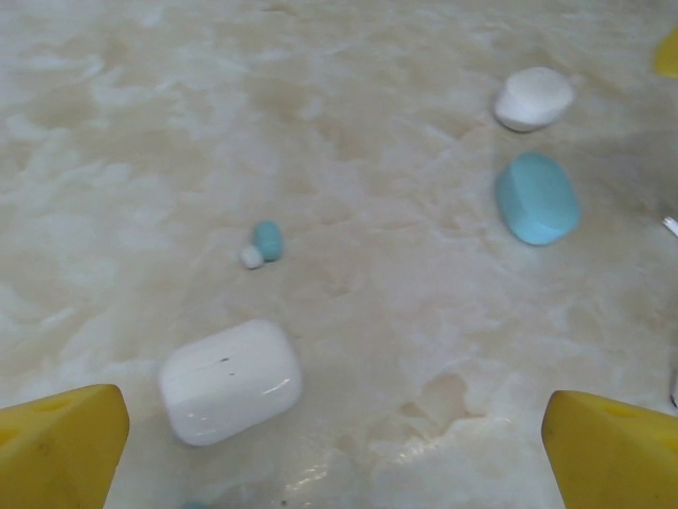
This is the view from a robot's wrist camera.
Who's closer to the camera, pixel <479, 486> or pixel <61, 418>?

pixel <61, 418>

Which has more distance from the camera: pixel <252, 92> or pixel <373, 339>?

pixel <252, 92>

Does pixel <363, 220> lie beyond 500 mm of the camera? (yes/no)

no

